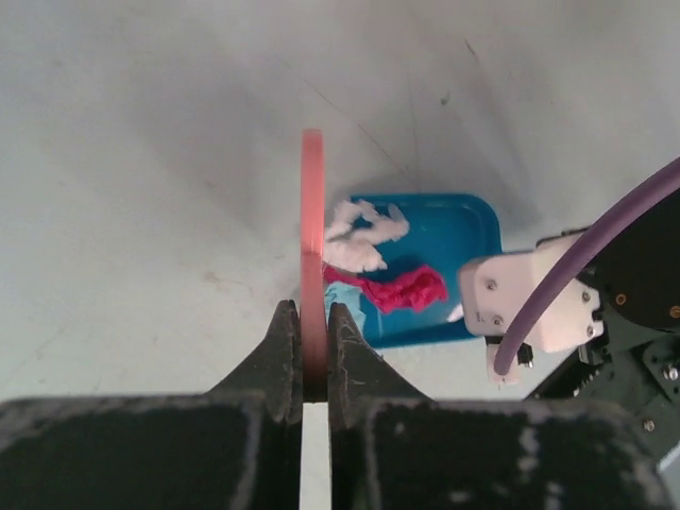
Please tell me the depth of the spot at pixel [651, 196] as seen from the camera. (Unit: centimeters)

About 14.2cm

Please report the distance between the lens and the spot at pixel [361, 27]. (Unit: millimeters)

About 359mm

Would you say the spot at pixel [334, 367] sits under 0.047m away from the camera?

No

